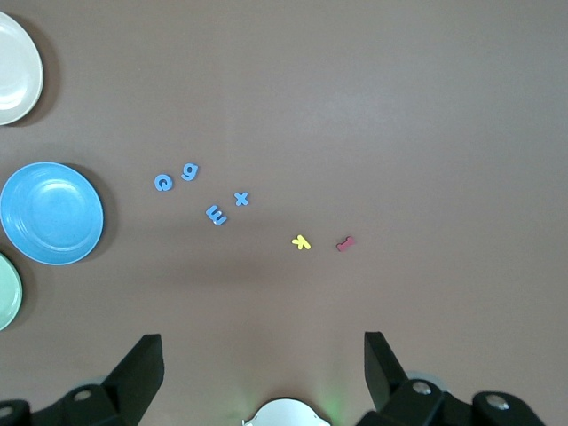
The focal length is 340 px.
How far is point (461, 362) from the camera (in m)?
0.70
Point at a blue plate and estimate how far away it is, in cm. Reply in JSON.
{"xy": [50, 206], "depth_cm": 66.1}
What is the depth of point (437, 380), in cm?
71.2
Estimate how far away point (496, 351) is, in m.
0.70
